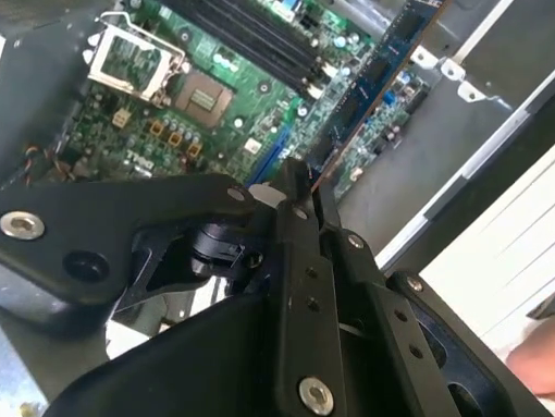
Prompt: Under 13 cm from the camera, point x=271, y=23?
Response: no

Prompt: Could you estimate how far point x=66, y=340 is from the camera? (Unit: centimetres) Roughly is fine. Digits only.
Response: 7

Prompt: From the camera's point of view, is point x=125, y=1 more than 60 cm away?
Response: no

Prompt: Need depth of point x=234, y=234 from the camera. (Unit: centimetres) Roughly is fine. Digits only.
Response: 11

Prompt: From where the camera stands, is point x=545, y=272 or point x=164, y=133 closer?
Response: point x=164, y=133

